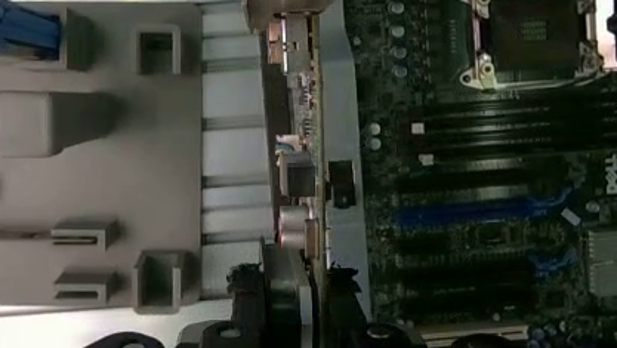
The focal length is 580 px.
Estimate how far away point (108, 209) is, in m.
0.40
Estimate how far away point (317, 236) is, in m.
0.15
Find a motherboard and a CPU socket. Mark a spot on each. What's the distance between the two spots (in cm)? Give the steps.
Motherboard: at (543, 48), depth ≈ 38.1 cm
CPU socket: at (533, 21), depth ≈ 38.0 cm
Gap across the image ≈ 1.9 cm
Depth gap = 38.1 − 38.0 = 0.1 cm
Straight-line distance = √(gap across the image² + depth gap²) = √(1.9² + 0.1²) = 1.9 cm
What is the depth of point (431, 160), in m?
0.37
